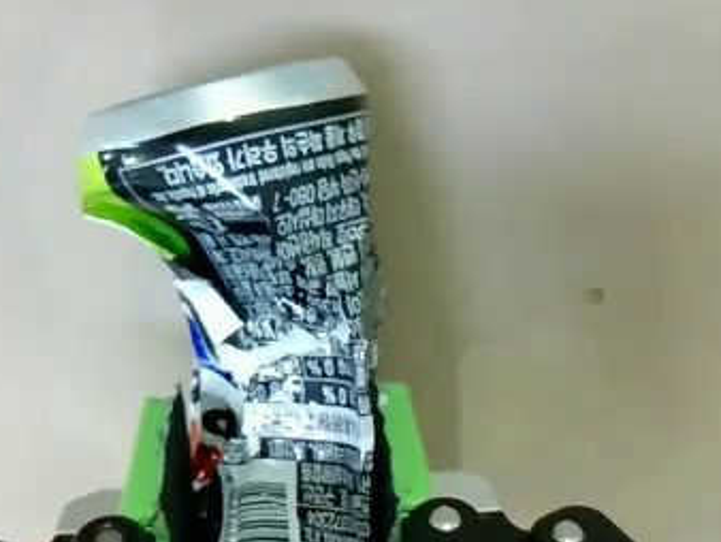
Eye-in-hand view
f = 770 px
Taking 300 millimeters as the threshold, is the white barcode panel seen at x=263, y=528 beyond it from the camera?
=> no
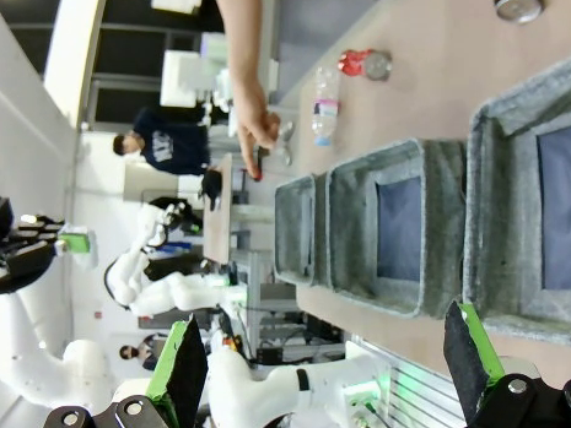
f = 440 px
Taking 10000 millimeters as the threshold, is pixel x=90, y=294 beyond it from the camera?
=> no
